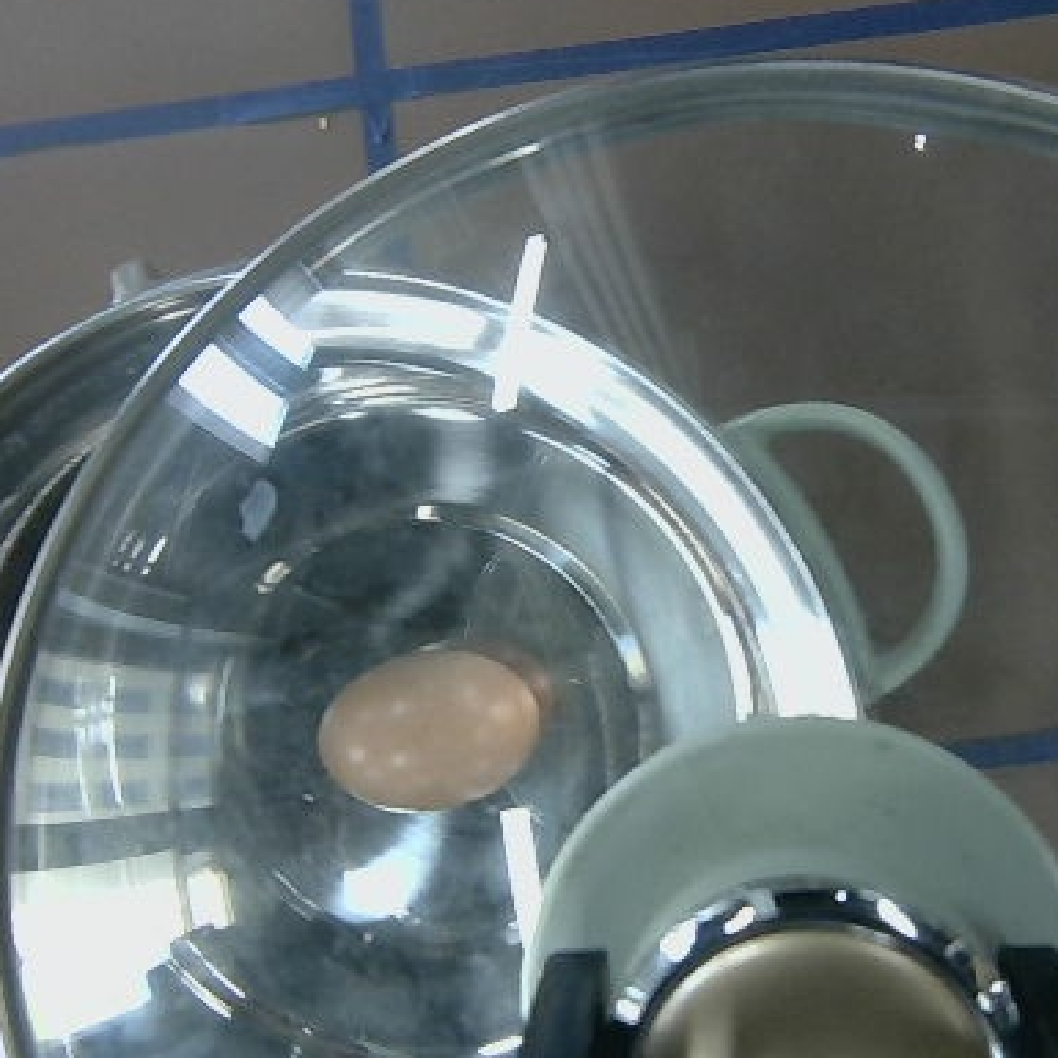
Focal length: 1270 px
<question>Is the width of the egg seen at (432, 729) above 57 mm? Write 1 for yes and 0 for no.</question>
<answer>0</answer>
